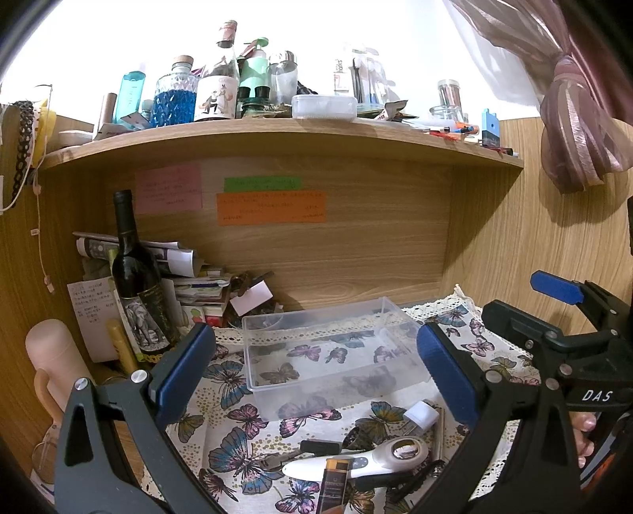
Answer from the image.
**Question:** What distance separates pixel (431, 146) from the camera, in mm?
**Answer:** 253

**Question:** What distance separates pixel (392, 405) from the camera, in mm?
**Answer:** 273

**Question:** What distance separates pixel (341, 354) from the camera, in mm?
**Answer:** 387

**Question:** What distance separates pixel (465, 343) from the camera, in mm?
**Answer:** 383

